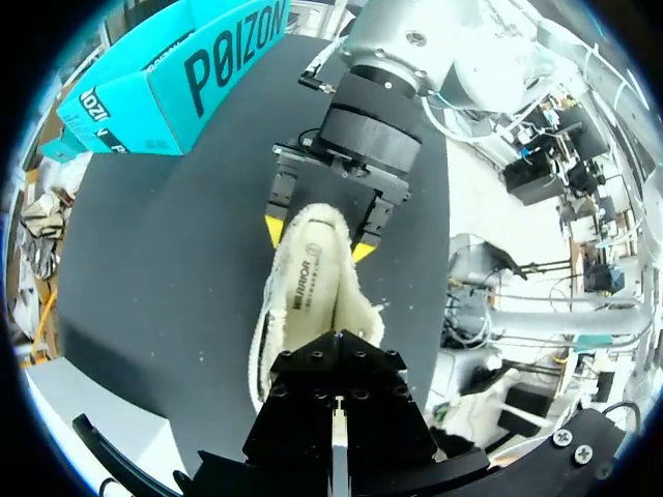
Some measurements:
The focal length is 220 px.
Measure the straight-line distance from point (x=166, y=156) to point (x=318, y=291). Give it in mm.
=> From point (x=166, y=156) to point (x=318, y=291) it is 280 mm.
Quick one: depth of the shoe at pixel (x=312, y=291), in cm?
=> From where the picture was taken, the shoe at pixel (x=312, y=291) is about 22.6 cm away.
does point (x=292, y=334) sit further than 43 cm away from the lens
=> no
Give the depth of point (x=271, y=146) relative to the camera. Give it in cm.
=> Seen from the camera, point (x=271, y=146) lies at a depth of 26.0 cm.
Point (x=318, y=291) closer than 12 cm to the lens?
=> no
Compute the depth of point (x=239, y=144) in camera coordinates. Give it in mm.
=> Looking through the camera, point (x=239, y=144) is about 247 mm away.
